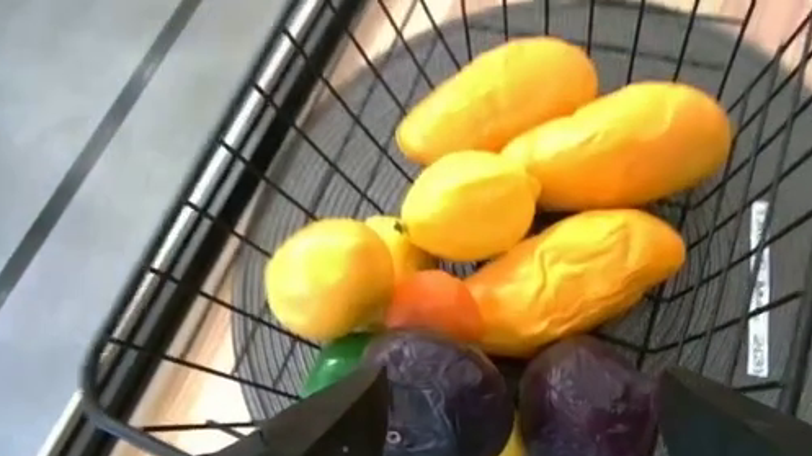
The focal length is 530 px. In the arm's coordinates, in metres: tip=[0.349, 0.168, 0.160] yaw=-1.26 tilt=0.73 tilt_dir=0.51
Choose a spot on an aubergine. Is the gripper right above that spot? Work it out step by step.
Aubergine: pixel (585, 393)
Going straight down, the gripper lands at: (559, 443)
Error right in the image ≈ 0.011 m
Error up in the image ≈ 0.019 m
Image right, in the arm's axes = (cos(yaw), sin(yaw)) = (cos(-1.26), sin(-1.26)) = (0.306, -0.952)
Image up, in the arm's axes = (-sin(yaw), cos(yaw)) = (0.952, 0.306)
Move = error right × image right + error up × image up = 0.011 × (0.306, -0.952) + 0.019 × (0.952, 0.306) = (0.021, -0.005) m
Goal = tip + move = (0.349, 0.168) + (0.021, -0.005) = (0.370, 0.163) m
Length of the move = √(0.021² + (-0.005)²) = 0.022 m
Lined up (within 0.02 m)? 0.022 ≥ 0.02, so no
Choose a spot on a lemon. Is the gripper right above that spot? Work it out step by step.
Lemon: pixel (327, 270)
Going straight down, the gripper lands at: (559, 443)
Error right in the image ≈ -0.089 m
Error up in the image ≈ 0.065 m
Image right, in the arm's axes = (cos(yaw), sin(yaw)) = (cos(-1.26), sin(-1.26)) = (0.306, -0.952)
Image up, in the arm's axes = (-sin(yaw), cos(yaw)) = (0.952, 0.306)
Move = error right × image right + error up × image up = -0.089 × (0.306, -0.952) + 0.065 × (0.952, 0.306) = (0.035, 0.105) m
Goal = tip + move = (0.349, 0.168) + (0.035, 0.105) = (0.384, 0.273) m
Length of the move = √(0.035² + 0.105²) = 0.111 m
Lined up (within 0.02 m)? 0.111 ≥ 0.02, so no
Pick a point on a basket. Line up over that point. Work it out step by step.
Basket: pixel (303, 162)
Going straight down, the gripper lands at: (559, 443)
Error right in the image ≈ -0.160 m
Error up in the image ≈ 0.184 m
Image right, in the arm's axes = (cos(yaw), sin(yaw)) = (cos(-1.26), sin(-1.26)) = (0.306, -0.952)
Image up, in the arm's axes = (-sin(yaw), cos(yaw)) = (0.952, 0.306)
Move = error right × image right + error up × image up = -0.160 × (0.306, -0.952) + 0.184 × (0.952, 0.306) = (0.126, 0.209) m
Goal = tip + move = (0.349, 0.168) + (0.126, 0.209) = (0.475, 0.377) m
Length of the move = √(0.126² + 0.209²) = 0.244 m
Lined up before the move (within 0.02 m)? 0.244 ≥ 0.02, so no
